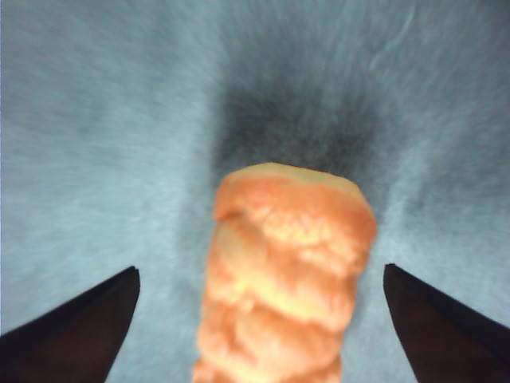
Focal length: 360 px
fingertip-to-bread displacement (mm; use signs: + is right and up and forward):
(5, 12, -15)
